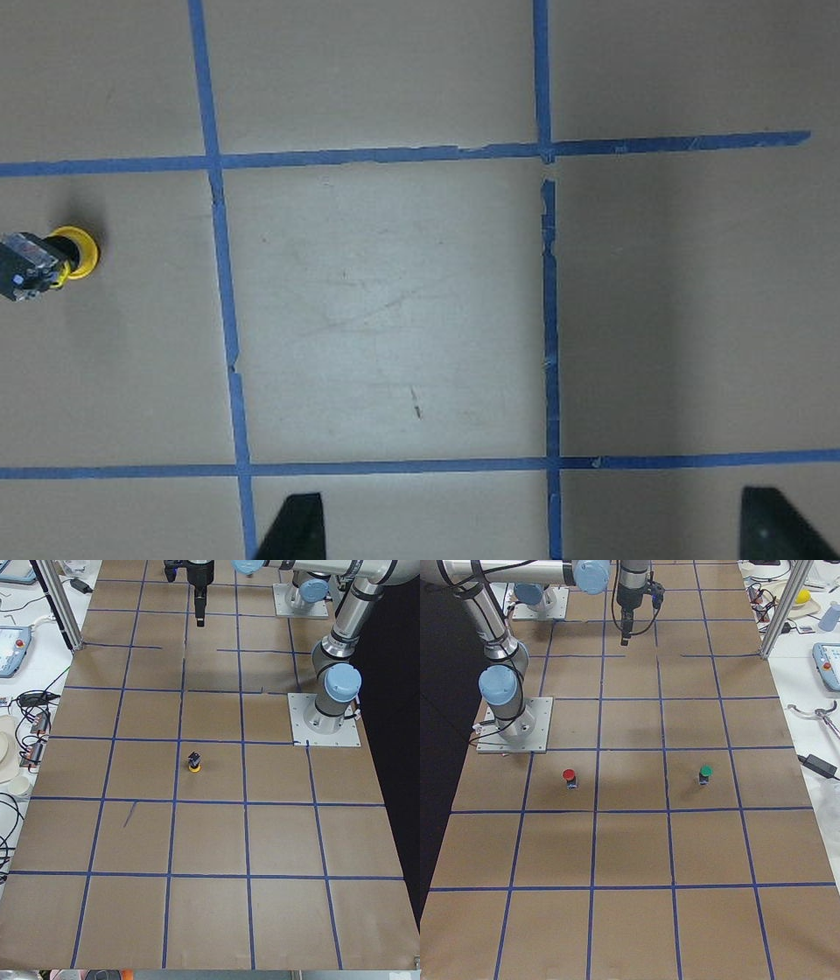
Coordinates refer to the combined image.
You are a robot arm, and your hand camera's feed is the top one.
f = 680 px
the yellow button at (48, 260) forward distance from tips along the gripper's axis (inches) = 11.7
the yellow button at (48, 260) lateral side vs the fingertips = left
